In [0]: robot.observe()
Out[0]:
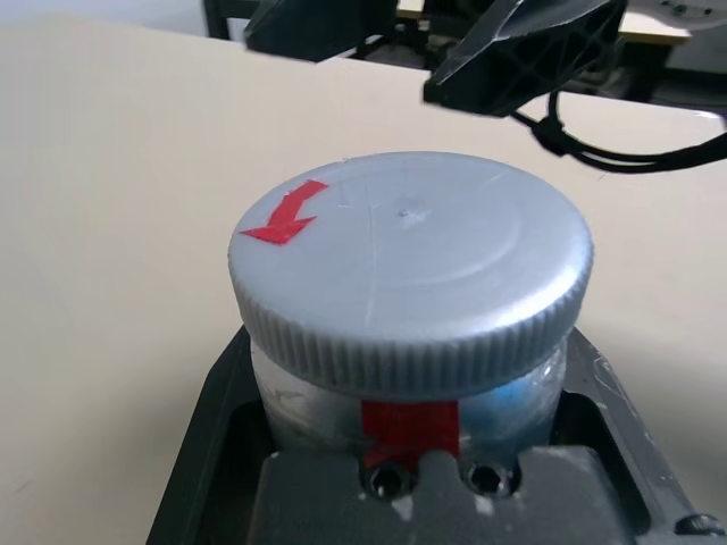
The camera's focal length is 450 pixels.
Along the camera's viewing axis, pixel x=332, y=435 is 72mm out.
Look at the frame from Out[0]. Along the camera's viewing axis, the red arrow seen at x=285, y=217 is 81mm out.
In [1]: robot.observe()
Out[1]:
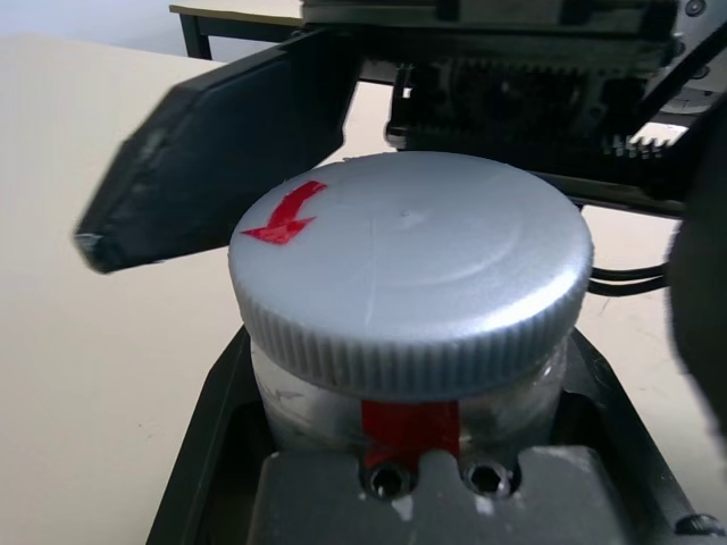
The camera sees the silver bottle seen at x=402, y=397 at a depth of 59mm.
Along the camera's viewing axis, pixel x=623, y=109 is 103mm out.
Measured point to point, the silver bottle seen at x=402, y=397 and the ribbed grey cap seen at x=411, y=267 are 19mm apart.
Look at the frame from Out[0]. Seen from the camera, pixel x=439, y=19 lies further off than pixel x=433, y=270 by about 125mm.
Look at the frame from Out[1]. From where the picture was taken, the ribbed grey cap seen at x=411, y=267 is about 65mm away.
